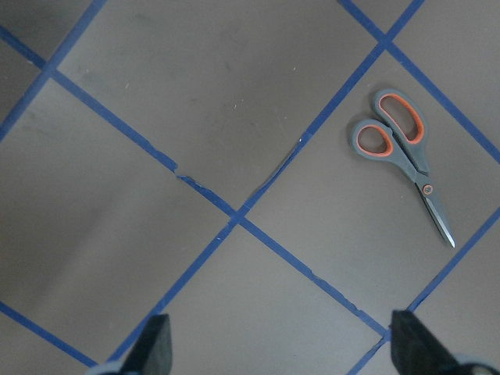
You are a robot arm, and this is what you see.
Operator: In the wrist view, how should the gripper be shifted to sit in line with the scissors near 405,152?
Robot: 5.9 in to the right; 2.8 in up
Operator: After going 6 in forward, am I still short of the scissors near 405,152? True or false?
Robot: true
